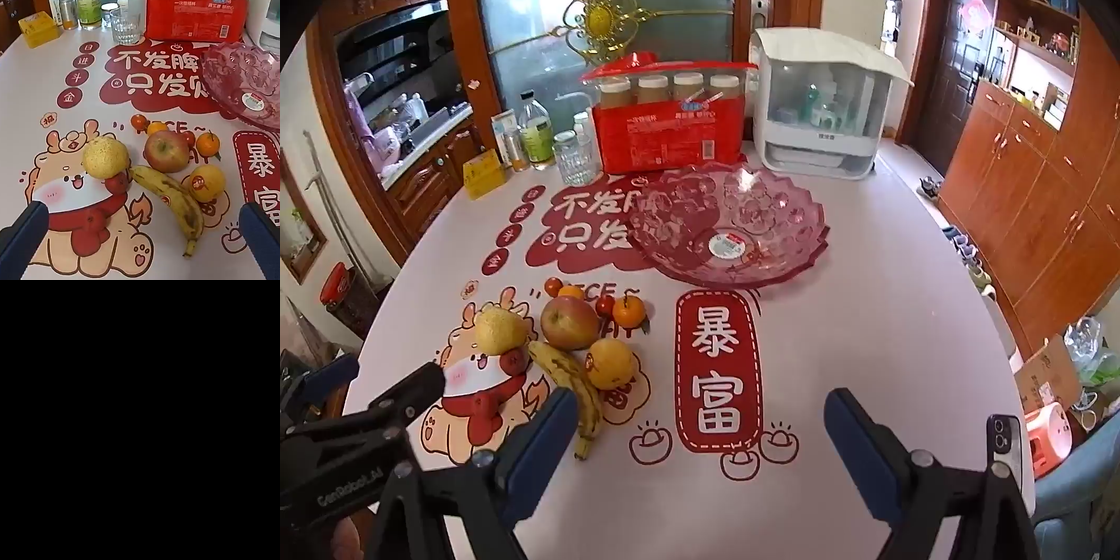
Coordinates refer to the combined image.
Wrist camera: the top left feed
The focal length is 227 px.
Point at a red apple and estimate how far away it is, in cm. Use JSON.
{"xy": [166, 150], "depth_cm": 31.7}
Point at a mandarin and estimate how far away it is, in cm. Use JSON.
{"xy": [207, 143], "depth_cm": 34.7}
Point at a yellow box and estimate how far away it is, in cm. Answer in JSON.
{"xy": [37, 29], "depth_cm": 56.8}
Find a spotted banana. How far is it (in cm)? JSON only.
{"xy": [172, 203], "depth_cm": 29.4}
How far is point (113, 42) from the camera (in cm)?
58.2
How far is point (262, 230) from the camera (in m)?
0.08
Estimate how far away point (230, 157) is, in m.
0.37
